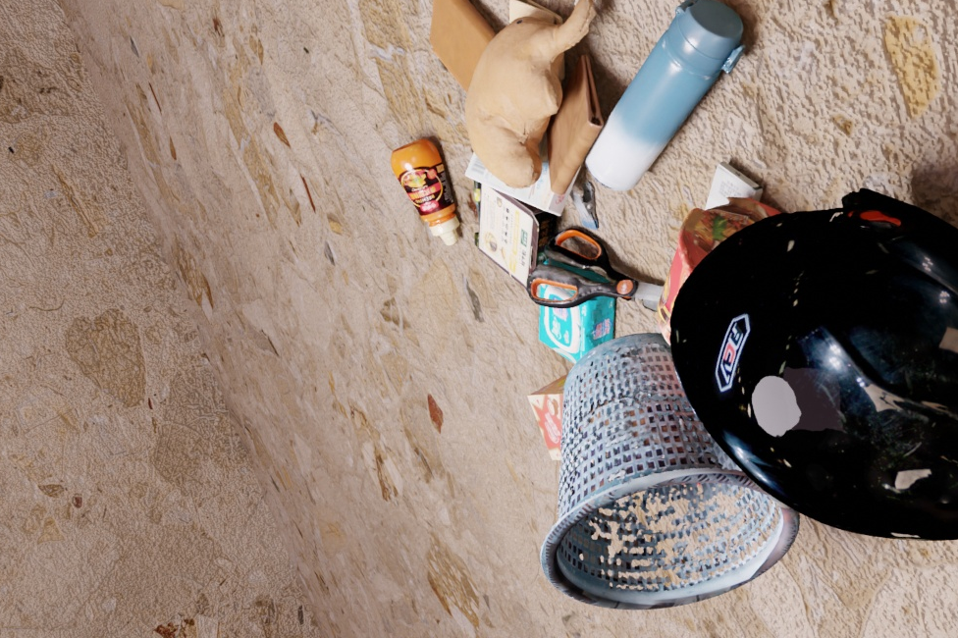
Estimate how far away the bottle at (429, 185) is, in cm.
123.7
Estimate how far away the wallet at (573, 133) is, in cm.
93.6
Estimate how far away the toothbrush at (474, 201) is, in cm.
118.4
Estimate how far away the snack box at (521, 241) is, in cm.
111.0
